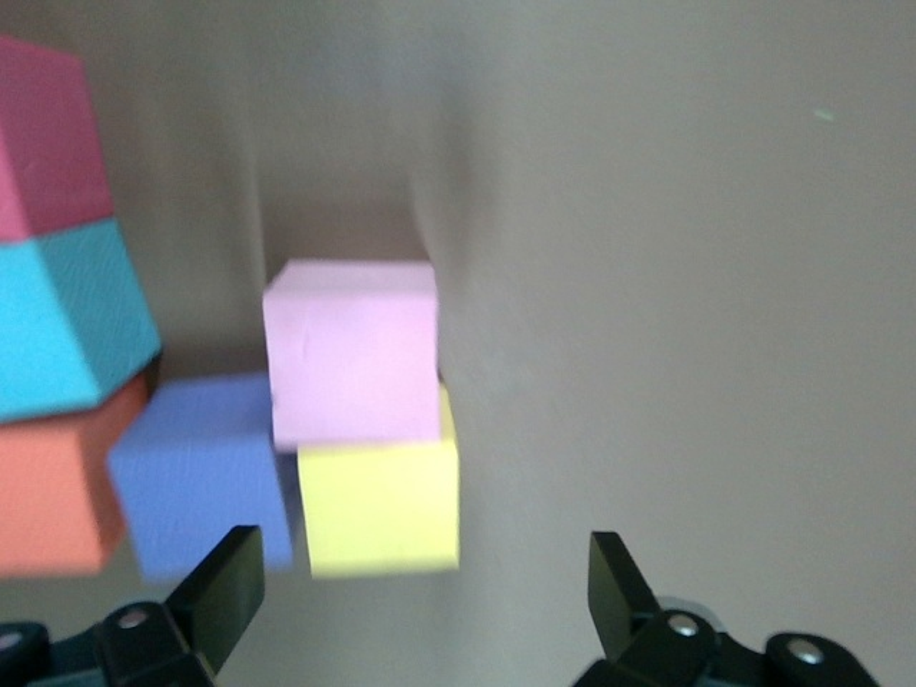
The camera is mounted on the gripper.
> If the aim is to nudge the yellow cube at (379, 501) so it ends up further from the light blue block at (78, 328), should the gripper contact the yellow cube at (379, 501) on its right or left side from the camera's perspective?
left
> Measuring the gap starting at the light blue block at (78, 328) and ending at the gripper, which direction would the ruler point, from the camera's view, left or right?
right
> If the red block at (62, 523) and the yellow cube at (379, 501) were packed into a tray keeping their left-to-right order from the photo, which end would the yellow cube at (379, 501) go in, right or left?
right
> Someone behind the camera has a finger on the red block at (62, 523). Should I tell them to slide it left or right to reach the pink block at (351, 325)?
right
